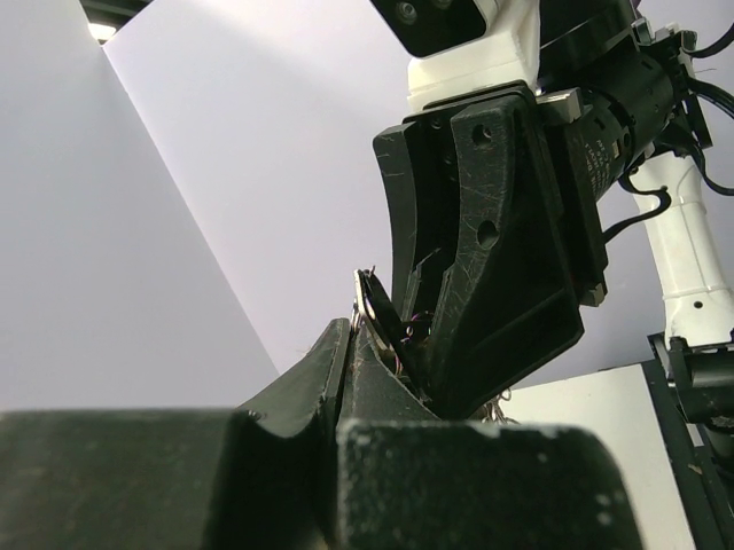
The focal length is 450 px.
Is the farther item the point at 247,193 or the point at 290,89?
the point at 247,193

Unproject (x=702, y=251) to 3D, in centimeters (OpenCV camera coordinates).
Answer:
(31.1, -2.6, 41.0)

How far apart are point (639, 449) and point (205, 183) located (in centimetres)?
87.6

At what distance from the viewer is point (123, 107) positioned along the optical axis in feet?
3.003

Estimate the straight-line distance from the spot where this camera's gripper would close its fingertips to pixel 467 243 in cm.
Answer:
5.5

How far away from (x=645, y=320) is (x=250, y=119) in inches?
30.30

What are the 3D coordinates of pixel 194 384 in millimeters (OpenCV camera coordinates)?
(-325, 199, 856)

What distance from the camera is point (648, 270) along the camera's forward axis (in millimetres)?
688

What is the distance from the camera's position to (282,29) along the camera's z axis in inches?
29.97

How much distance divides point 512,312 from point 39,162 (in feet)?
2.765

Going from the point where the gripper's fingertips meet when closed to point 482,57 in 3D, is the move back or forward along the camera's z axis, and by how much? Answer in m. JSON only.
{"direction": "forward", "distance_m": 0.022}

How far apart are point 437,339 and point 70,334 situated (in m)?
0.720

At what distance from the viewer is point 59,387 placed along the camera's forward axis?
66.2cm

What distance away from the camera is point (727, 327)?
39.2cm

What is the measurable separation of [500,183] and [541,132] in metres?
0.028

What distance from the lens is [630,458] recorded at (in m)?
0.525

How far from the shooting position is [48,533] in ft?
0.094

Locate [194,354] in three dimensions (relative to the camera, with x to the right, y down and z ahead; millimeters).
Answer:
(-332, 145, 877)

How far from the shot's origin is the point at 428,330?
0.600ft

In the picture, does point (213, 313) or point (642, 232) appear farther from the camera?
point (213, 313)

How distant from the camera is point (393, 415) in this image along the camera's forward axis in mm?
76

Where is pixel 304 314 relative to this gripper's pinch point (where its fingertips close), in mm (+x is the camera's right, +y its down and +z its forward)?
(-124, 57, 821)

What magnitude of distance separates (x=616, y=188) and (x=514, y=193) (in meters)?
0.598

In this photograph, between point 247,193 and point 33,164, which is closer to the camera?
point 33,164

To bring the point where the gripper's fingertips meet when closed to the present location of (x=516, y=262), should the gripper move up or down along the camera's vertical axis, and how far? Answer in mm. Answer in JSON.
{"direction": "up", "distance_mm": 24}

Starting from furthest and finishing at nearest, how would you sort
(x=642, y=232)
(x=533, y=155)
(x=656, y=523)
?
(x=642, y=232) → (x=656, y=523) → (x=533, y=155)

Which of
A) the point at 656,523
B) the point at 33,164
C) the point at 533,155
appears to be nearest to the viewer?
the point at 533,155
